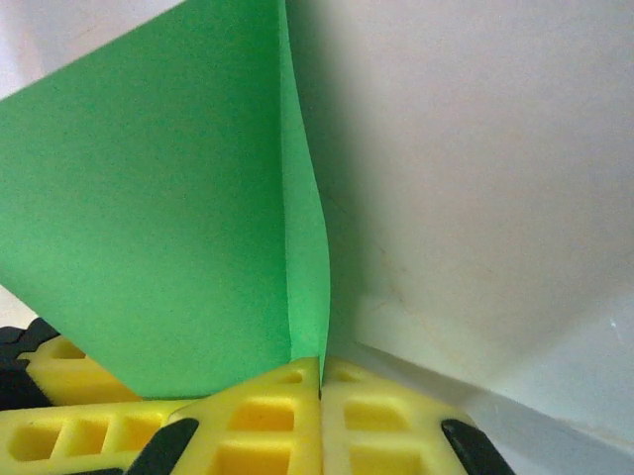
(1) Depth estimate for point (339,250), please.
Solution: 9.3 centimeters
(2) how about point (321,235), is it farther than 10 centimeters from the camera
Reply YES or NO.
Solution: NO
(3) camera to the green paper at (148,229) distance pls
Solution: 8.2 centimeters
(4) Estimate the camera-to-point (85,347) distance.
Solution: 9.6 centimeters
